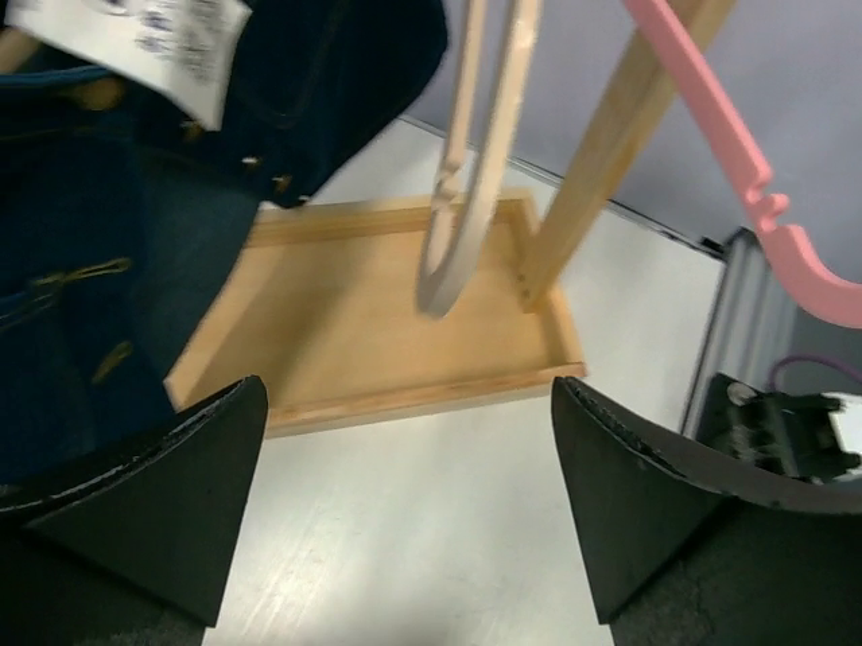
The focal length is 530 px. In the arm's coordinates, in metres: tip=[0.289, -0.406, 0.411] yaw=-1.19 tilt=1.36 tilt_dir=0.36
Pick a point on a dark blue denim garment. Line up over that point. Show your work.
Dark blue denim garment: at (127, 209)
Spot straight below the gripper: (378, 537)
Error right in the picture ≈ -0.133 m
Error up in the picture ≈ 0.111 m
Picture right, in the arm's axes = (cos(yaw), sin(yaw)) = (cos(-1.19), sin(-1.19)) = (0.372, -0.928)
Picture up, in the arm's axes = (-sin(yaw), cos(yaw)) = (0.928, 0.372)
Move = error right · picture right + error up · picture up = -0.133 · (0.372, -0.928) + 0.111 · (0.928, 0.372) = (0.054, 0.165) m
New position = tip + move = (0.289, -0.406) + (0.054, 0.165) = (0.343, -0.241) m
Distance to move = √(0.054² + 0.165²) = 0.174 m
Lined up already (within 0.02 m)? 0.174 ≥ 0.02, so no
